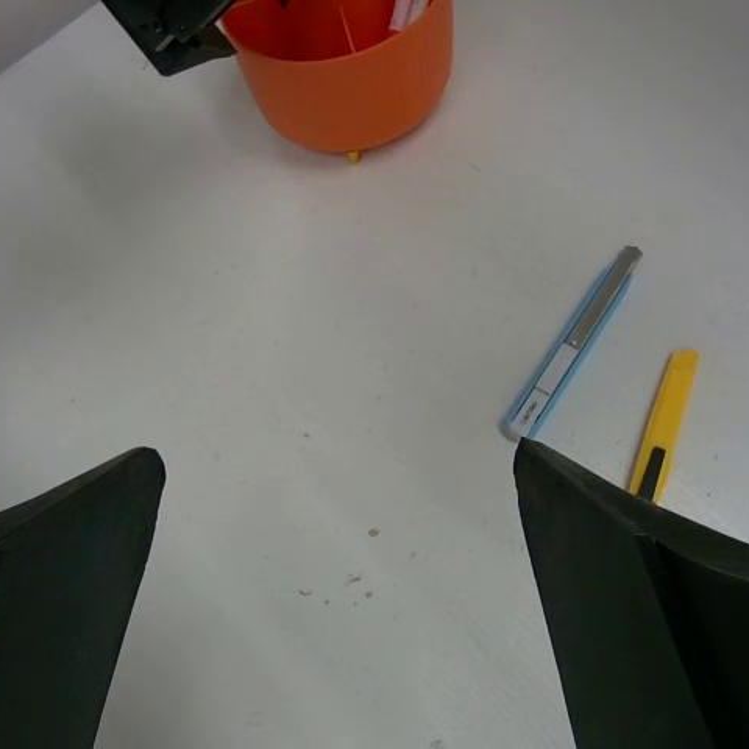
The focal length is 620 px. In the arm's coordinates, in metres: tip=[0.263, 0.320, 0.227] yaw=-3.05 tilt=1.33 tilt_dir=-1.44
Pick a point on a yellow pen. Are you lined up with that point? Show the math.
Yellow pen: at (667, 423)
Spot straight below the gripper: (412, 577)
Gap right in the picture ≈ 0.141 m
Gap up in the picture ≈ 0.072 m
Picture right, in the arm's axes = (cos(yaw), sin(yaw)) = (cos(-3.05), sin(-3.05)) = (-0.996, -0.091)
Picture up, in the arm's axes = (-sin(yaw), cos(yaw)) = (0.091, -0.996)
Move = gap right × picture right + gap up × picture up = 0.141 × (-0.996, -0.091) + 0.072 × (0.091, -0.996) = (-0.134, -0.085) m
New position = tip + move = (0.263, 0.320) + (-0.134, -0.085) = (0.129, 0.235) m
Distance to move = √((-0.134)² + (-0.085)²) = 0.159 m
Lined up (within 0.02 m)? 0.159 ≥ 0.02, so no
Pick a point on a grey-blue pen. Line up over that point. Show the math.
Grey-blue pen: at (575, 345)
Spot straight below the gripper: (412, 577)
Gap right in the picture ≈ 0.100 m
Gap up in the picture ≈ 0.121 m
Picture right, in the arm's axes = (cos(yaw), sin(yaw)) = (cos(-3.05), sin(-3.05)) = (-0.996, -0.091)
Picture up, in the arm's axes = (-sin(yaw), cos(yaw)) = (0.091, -0.996)
Move = gap right × picture right + gap up × picture up = 0.100 × (-0.996, -0.091) + 0.121 × (0.091, -0.996) = (-0.089, -0.130) m
New position = tip + move = (0.263, 0.320) + (-0.089, -0.130) = (0.174, 0.190) m
Distance to move = √((-0.089)² + (-0.130)²) = 0.158 m
Lined up before the move (within 0.02 m)? 0.158 ≥ 0.02, so no
